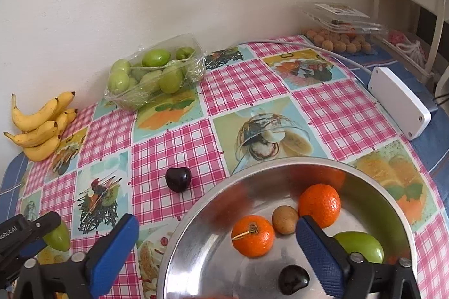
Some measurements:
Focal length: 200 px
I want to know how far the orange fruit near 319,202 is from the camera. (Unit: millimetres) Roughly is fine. 143
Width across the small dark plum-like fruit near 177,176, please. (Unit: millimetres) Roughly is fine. 28
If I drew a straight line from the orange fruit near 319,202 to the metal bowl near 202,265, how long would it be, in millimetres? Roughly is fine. 120
